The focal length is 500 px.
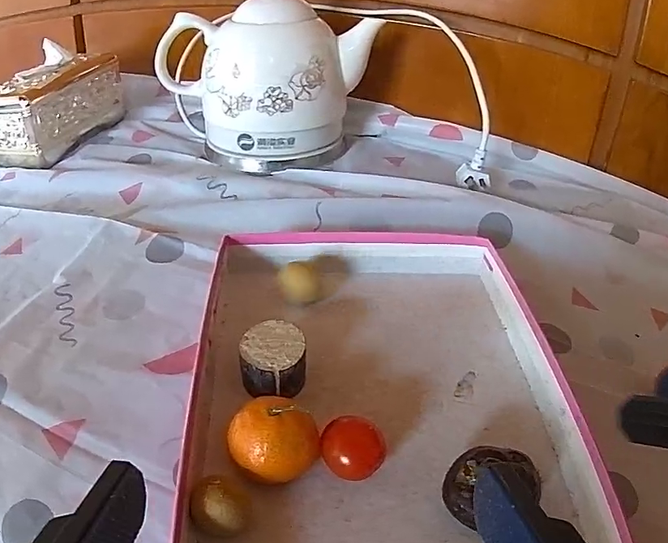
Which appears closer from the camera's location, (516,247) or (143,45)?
(516,247)

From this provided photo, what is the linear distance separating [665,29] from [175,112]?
598mm

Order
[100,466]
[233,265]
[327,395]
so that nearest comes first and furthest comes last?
[100,466] < [327,395] < [233,265]

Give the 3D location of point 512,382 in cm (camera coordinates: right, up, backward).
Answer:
(10.5, -6.3, -27.4)

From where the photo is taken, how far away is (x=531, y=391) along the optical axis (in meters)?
0.268

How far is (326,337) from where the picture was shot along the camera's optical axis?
11.62 inches

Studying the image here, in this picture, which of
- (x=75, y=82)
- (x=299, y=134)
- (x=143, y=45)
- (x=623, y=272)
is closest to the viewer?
(x=623, y=272)

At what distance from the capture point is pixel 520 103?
0.517 meters

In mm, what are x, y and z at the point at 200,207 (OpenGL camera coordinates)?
(-111, 55, -406)

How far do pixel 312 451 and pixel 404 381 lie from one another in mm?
82

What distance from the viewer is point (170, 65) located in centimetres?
58.7

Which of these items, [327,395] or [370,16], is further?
[370,16]

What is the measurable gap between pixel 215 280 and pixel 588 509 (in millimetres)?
242

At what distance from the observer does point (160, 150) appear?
0.520 meters

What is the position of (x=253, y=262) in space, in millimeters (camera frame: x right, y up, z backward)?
(-55, 7, -339)

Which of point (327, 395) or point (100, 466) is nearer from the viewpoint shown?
point (100, 466)

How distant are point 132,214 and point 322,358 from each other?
0.233m

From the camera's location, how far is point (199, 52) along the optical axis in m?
0.598

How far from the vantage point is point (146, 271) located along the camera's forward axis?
0.345 meters

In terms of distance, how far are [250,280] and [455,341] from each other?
0.140 meters

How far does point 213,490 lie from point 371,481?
76mm

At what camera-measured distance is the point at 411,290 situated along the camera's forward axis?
33.7 centimetres

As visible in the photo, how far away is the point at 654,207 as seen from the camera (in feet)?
1.577
